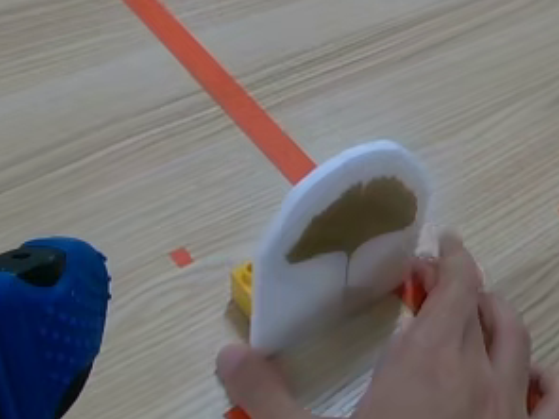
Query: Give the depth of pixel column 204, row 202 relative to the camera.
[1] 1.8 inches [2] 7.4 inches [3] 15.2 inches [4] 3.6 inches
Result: 3
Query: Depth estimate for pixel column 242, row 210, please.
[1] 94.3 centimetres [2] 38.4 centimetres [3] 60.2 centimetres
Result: 2
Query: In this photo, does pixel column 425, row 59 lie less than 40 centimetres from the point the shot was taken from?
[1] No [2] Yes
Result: 1
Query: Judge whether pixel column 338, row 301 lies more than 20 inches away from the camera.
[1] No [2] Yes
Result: 1
